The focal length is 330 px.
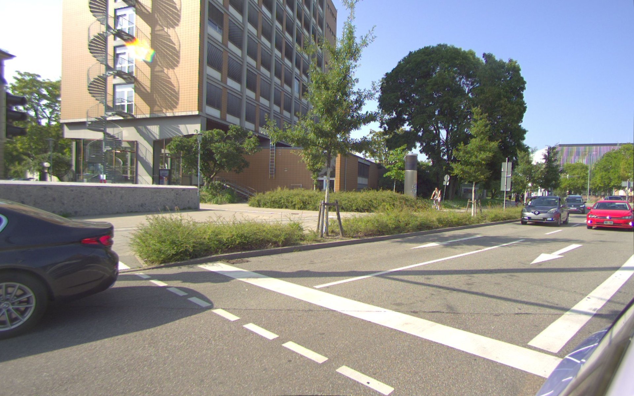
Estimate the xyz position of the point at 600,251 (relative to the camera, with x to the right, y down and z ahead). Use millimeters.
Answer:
(7806, 1508, 8878)

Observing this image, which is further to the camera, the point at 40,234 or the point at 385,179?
the point at 385,179

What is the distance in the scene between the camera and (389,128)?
171ft

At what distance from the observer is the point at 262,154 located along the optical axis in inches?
1252

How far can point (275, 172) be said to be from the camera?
31.5 metres

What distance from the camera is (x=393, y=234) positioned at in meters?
11.6

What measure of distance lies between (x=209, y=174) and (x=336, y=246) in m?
21.8

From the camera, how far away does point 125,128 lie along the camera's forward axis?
3239 cm

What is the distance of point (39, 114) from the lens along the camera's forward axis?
53.2 metres

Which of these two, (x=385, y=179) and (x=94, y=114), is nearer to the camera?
(x=94, y=114)

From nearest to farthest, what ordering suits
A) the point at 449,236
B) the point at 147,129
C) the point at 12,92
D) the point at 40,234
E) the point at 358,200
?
the point at 40,234, the point at 12,92, the point at 449,236, the point at 358,200, the point at 147,129

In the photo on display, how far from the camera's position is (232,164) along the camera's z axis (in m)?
26.9

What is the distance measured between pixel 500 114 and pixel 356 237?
35633 mm

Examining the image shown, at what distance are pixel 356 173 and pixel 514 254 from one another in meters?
27.1

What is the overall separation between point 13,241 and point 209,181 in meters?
26.3

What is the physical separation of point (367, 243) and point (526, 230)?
8572mm

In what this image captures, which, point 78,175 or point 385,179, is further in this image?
point 385,179

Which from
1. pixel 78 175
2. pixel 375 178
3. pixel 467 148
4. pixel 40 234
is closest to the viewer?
pixel 40 234

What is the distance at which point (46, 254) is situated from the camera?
3.53 m

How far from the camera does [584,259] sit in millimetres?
7816

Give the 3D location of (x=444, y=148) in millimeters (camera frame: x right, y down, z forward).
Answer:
(14856, -4983, 36826)

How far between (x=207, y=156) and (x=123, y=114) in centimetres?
1144

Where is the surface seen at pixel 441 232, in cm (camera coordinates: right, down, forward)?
(517, 148, 1315)
